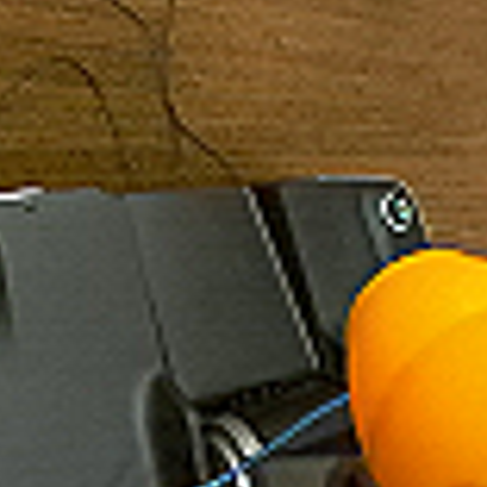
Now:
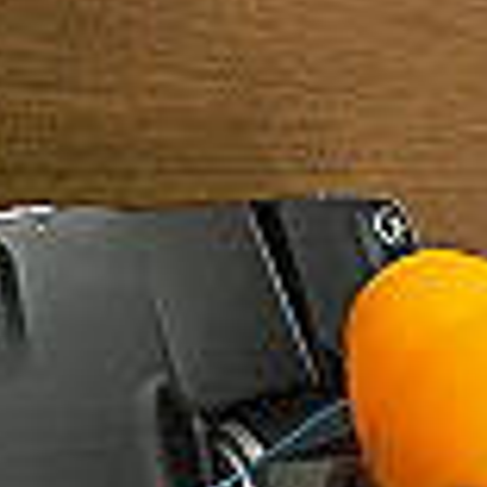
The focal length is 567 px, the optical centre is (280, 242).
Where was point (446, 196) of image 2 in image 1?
[452, 178]
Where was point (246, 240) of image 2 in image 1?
[246, 222]
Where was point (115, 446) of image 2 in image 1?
[107, 440]
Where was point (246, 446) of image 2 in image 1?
[241, 440]
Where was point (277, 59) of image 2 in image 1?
[278, 34]
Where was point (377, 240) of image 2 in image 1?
[384, 224]
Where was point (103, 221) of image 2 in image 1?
[94, 204]
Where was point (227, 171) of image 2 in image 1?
[226, 152]
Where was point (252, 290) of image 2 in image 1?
[251, 273]
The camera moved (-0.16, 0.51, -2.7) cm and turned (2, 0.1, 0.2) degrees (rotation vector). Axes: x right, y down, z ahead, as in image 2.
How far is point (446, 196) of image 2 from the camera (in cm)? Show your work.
In image 1: (452, 178)
Lens distortion: small
Corrected for the turn = (452, 178) rotated by (-2, -0.1, -0.2) degrees = (450, 197)
Shift in x = 450 - 446 = 4 px, too small to triangulate
Depth by eye ≈ 107.4 cm
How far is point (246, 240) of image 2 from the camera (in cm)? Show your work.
In image 1: (246, 222)
Lens distortion: small
Corrected for the turn = (246, 222) rotated by (-2, -0.1, -0.2) degrees = (245, 242)
Shift in y = 242 - 240 = 2 px, too small to triangulate
Depth by eye ≈ 72.3 cm
